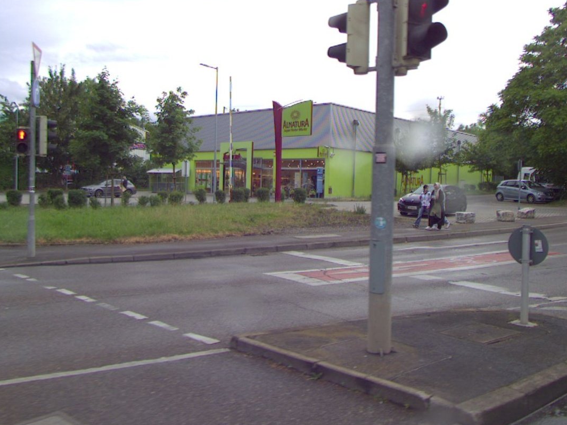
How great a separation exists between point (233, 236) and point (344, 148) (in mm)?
30980

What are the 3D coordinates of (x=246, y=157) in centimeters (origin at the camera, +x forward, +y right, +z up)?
(4556, -332, 465)

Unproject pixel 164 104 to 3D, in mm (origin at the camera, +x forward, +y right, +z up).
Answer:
(27742, -6431, 5606)

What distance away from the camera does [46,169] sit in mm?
53301

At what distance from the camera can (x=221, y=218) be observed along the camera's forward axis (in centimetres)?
1729

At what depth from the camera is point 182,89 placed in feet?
92.2

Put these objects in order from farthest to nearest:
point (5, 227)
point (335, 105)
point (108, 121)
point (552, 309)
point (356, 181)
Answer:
point (356, 181) → point (335, 105) → point (108, 121) → point (5, 227) → point (552, 309)

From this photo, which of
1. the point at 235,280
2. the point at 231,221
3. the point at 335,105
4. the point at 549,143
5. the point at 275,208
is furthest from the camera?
the point at 335,105

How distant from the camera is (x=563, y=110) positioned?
32.3 meters

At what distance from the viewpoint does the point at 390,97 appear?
14.9 ft

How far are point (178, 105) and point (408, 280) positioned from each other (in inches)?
868

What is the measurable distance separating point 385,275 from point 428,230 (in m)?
14.0

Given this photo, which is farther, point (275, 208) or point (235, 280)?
point (275, 208)

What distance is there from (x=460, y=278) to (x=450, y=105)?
4116 cm

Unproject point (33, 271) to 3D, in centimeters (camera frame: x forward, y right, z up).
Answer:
(956, -467, -107)

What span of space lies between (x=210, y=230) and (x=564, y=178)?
30.6 m

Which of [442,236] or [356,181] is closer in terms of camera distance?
[442,236]

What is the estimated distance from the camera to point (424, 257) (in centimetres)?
1265

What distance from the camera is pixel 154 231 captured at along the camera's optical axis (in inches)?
589

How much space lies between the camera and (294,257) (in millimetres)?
12159

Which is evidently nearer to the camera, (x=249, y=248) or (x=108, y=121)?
(x=249, y=248)

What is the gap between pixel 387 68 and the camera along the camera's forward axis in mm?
4528

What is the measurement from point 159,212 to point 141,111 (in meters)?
13.3
